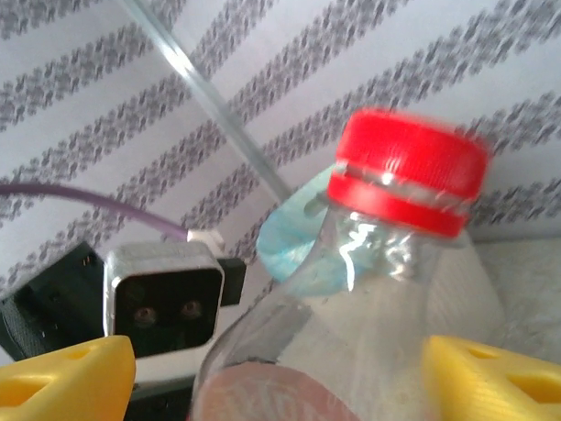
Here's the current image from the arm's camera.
[request] Say the depth of the spot at pixel <187, 396>.
[reply] 15.1 cm
[request] I'd like the distance from the camera to the spot at pixel <370, 88>.
[reply] 62.8 cm
[request] Could you check if the spot at pixel <266, 288> is closer to the camera than 150 cm? Return a boolean.
[reply] true
